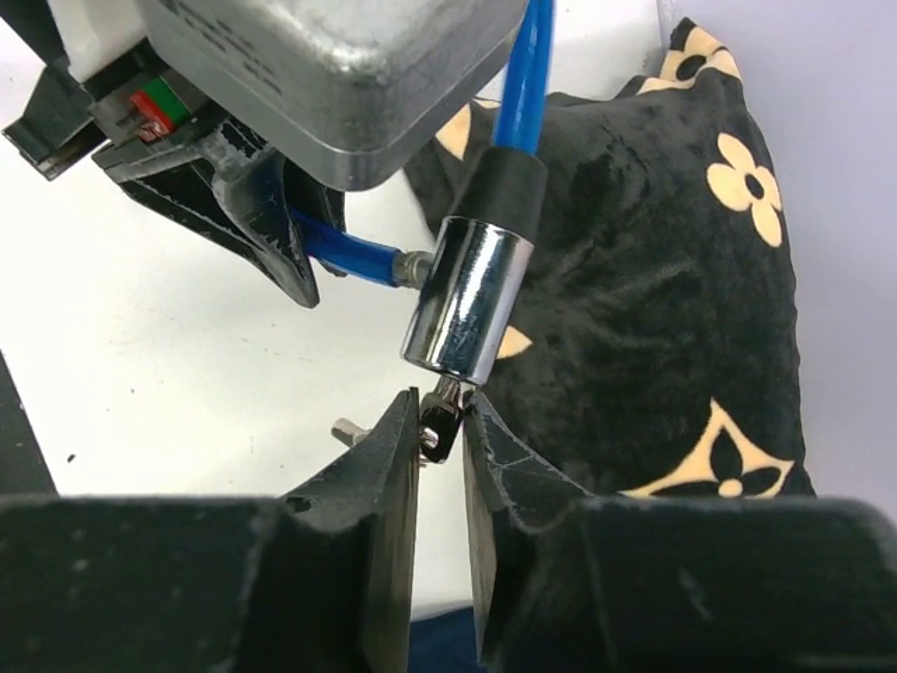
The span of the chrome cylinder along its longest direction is 4 cm.
